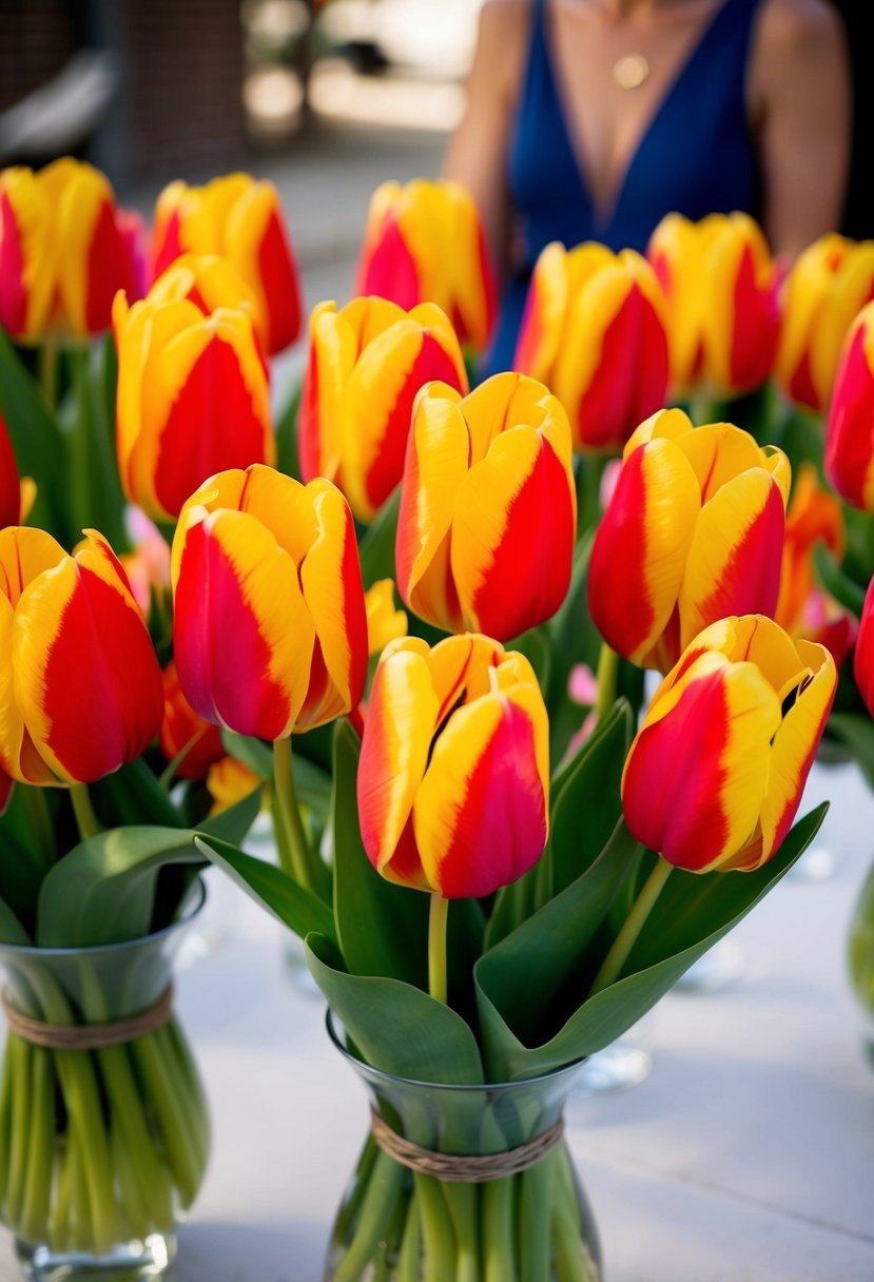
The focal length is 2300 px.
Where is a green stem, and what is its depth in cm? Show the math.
Position in the image: (291, 815)
Opposite edges: (277, 740), (313, 894)
Size in the image = √((313 − 277)² + (894 − 740)²) = 158 px
Real size ≈ 5.6 cm
Depth = focal length × real size / size in the image = 2300 × 5.6 / 158 = 81.5 cm
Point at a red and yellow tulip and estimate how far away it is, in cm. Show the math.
Position in the image: (269, 603)
Opposite edges: (256, 464), (279, 736)
Size in the image = √((279 − 256)² + (736 − 464)²) = 273 px
Real size ≈ 8.7 cm
Depth = focal length × real size / size in the image = 2300 × 8.7 / 273 = 73.3 cm
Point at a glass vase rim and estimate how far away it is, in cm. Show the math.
Position in the image: (445, 1086)
Opposite edges: (340, 1052), (576, 1070)
Size in the image = √((576 − 340)² + (1070 − 1052)²) = 237 px
Real size ≈ 8.0 cm
Depth = focal length × real size / size in the image = 2300 × 8.0 / 237 = 77.6 cm
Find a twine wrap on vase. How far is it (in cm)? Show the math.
Position in the image: (463, 1162)
Opposite edges: (384, 1151), (542, 1157)
Size in the image = √((542 − 384)² + (1157 − 1151)²) = 158 px
Real size ≈ 5.6 cm
Depth = focal length × real size / size in the image = 2300 × 5.6 / 158 = 81.5 cm
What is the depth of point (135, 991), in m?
0.901
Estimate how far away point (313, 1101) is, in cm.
107.2
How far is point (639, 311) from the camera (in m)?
1.022
